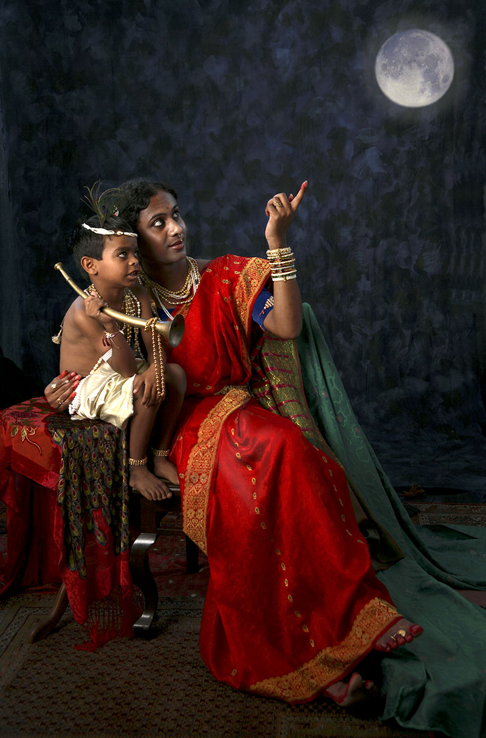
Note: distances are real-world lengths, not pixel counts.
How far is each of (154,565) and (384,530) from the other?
916 mm

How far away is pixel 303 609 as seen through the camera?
71.6 inches

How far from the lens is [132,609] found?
7.04 ft

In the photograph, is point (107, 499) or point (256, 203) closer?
point (107, 499)

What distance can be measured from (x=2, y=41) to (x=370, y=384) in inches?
124

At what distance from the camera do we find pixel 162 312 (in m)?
2.37

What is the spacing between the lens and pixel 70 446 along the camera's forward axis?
204 centimetres

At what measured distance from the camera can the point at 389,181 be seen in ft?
14.6

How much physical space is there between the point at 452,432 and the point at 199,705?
9.44 ft

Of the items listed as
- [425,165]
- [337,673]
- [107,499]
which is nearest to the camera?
[337,673]

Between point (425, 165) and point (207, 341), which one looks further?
point (425, 165)

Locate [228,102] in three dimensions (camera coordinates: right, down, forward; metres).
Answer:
(-0.09, -1.70, 4.48)

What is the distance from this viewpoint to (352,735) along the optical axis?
1.68 meters

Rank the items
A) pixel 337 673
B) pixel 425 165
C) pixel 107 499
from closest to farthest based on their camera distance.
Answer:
pixel 337 673 → pixel 107 499 → pixel 425 165

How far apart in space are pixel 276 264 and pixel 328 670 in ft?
3.69

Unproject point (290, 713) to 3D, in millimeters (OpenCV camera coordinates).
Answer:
(118, 863, 1761)

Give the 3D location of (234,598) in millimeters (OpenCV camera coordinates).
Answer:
(-21, 603, 1844)

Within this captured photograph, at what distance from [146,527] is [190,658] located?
39cm

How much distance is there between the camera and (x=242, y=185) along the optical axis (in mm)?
4520

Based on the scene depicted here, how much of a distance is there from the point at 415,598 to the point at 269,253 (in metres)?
1.14

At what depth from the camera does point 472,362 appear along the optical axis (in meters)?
4.48

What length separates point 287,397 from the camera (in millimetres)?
2328

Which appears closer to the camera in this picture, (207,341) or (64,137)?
(207,341)
